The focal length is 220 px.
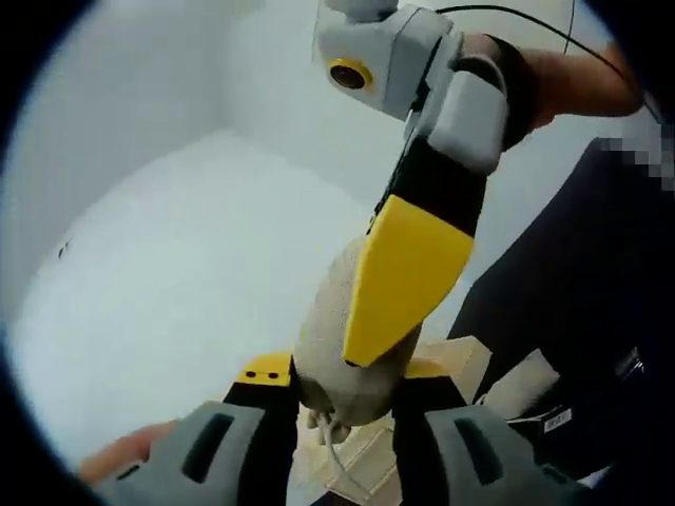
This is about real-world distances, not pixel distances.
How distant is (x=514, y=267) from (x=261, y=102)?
4.135 feet

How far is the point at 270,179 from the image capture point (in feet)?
3.05

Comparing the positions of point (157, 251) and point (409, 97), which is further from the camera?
point (157, 251)

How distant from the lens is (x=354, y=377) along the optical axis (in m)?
0.07

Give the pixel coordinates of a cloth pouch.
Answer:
(338, 348)

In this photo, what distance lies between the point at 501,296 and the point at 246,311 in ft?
2.26

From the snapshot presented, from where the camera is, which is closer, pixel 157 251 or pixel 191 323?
pixel 191 323

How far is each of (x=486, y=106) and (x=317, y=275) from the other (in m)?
0.67

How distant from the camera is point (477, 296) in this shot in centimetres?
61.2

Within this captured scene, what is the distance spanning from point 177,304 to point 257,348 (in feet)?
1.00

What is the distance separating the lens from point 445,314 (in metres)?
0.68

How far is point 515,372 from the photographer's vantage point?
181 mm

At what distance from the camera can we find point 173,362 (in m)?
0.44

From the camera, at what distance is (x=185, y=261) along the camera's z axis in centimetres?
63.7

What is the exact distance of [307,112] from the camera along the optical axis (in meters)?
0.78

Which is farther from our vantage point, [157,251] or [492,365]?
[157,251]

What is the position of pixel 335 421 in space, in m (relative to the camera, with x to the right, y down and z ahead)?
(-0.003, 0.073, 0.077)

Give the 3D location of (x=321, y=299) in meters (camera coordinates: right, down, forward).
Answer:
(-0.008, 0.017, 0.079)
